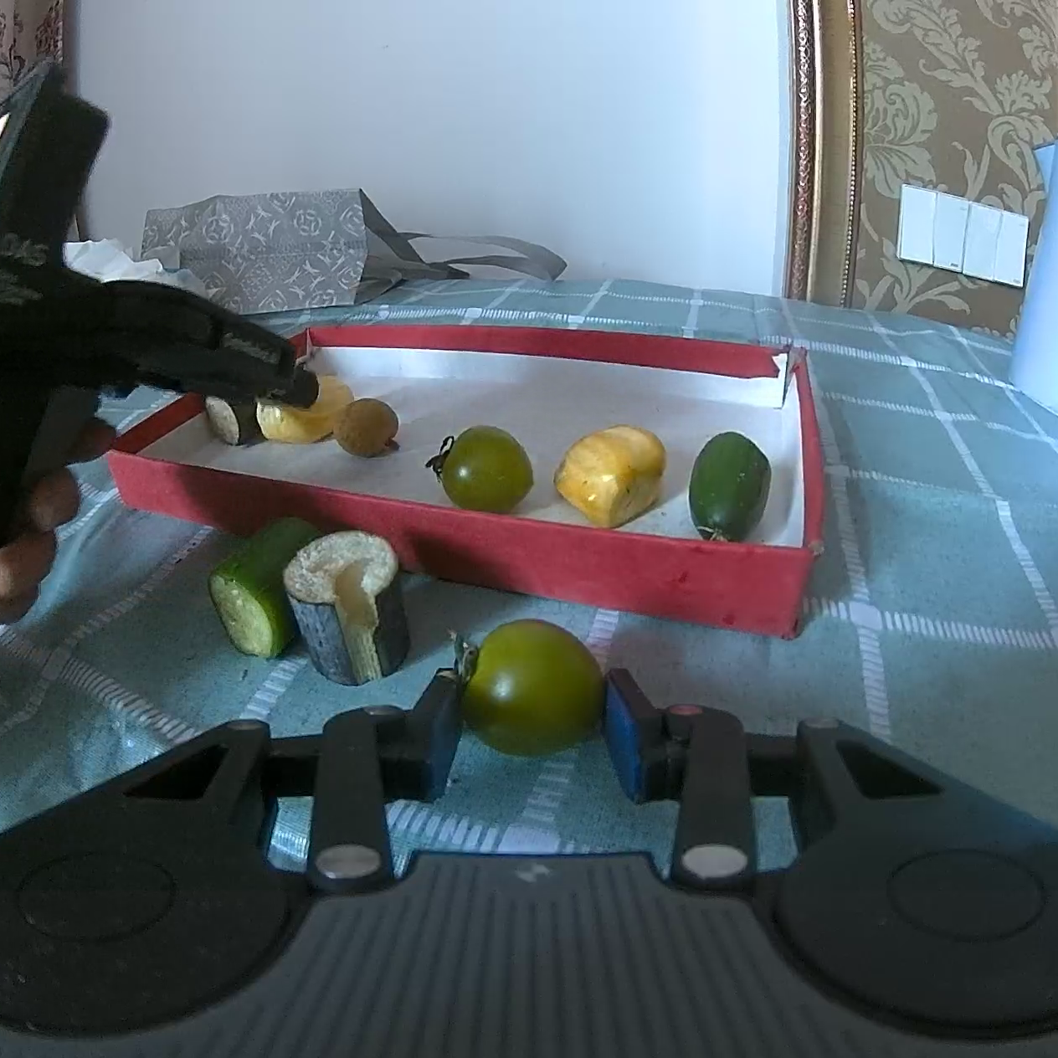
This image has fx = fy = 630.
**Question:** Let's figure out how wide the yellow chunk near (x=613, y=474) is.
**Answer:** 45 millimetres

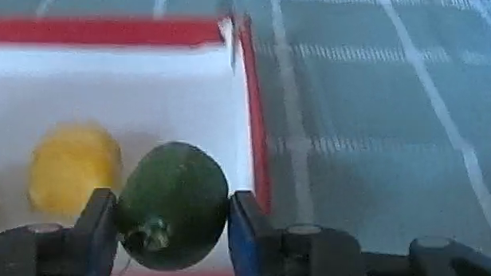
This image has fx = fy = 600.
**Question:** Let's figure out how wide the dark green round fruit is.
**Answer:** 25 millimetres

